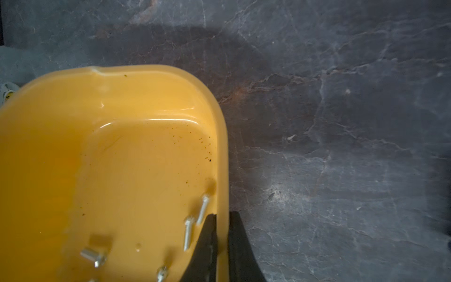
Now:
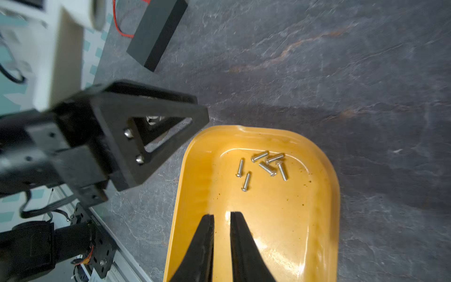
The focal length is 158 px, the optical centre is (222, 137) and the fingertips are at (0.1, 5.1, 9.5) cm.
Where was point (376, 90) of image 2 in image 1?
[270, 56]
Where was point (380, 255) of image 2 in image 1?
[276, 239]
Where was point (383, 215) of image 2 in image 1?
[278, 205]
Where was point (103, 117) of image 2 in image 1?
out of view
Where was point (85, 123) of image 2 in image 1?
out of view
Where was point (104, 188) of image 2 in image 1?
out of view
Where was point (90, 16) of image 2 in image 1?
out of view
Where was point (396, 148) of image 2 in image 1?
[290, 134]
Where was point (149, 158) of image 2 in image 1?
out of view
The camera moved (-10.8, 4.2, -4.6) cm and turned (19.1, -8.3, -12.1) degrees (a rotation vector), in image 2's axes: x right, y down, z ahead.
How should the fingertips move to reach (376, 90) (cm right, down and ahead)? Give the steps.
Same point in image 1: (270, 56)
Lens distortion: small
Without the rotation = (270, 56) rotated by (-19.1, 8.3, 12.1) degrees = (301, 125)
Parallax in x = 301 − 376 = -75 px
Pixels from centre = 301 − 222 = 79 px
Depth = (focal length × move right − pixels from centre × move ahead) ÷ parallax = (158 × (-10.8) − 79 × (-4.6)) ÷ (-75) = (-1706.4 − (-363.4)) ÷ (-75) = -1343 ÷ (-75) = 17.9 cm
Right of the camera ≈ 17.6 cm
Down from the camera ≈ -4.9 cm
From the fingertips = (right, down, depth) − fingertips = (17.6, -4.9, 17.9) − (0.1, 5.1, 9.5) = (17.5, -10.0, 8.4) cm
Would closing now pinch that exact spot? no
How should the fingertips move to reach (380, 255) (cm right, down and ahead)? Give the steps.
Same point in image 1: (276, 239)
Lens distortion: small
Without the rotation = (276, 239) rotated by (-19.1, 8.3, 12.1) degrees = (290, 370)
Parallax in y = 370 − 255 = 115 px
Pixels from centre = 370 − 137 = 233 px
Depth = (focal length × move down − pixels from centre × move ahead) ÷ parallax = (158 × 4.2 − 233 × (-4.6)) ÷ 115 = (663.6 − (-1071.8)) ÷ 115 = 1735.4 ÷ 115 = 15.1 cm
Right of the camera ≈ 15.2 cm
Down from the camera ≈ 10.6 cm
From the fingertips = (right, down, depth) − fingertips = (15.2, 10.6, 15.1) − (0.1, 5.1, 9.5) = (15.1, 5.5, 5.6) cm
Would closing now pinch that exact spot? no
